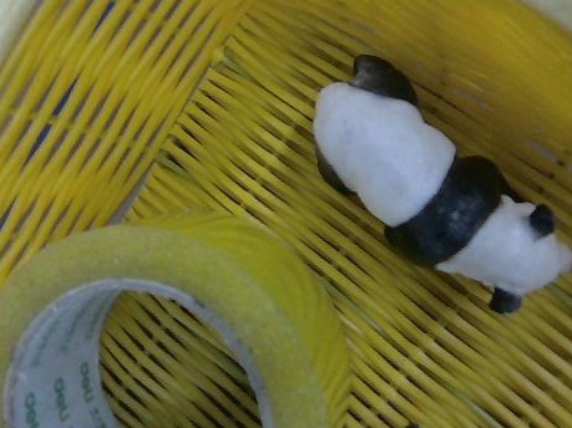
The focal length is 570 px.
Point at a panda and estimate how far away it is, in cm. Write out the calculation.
Location: (452, 215)
Endpoints: (321, 90), (536, 287)
Apparent size = √((536 - 321)² + (287 - 90)²) = 292 px
True size ≈ 7.8 cm
Distance from the camera = focal length · true size / apparent size = 570 · 7.8 / 292 = 15.2 cm
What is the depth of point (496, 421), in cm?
18.1
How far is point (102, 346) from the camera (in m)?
0.22
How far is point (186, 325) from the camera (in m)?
0.21
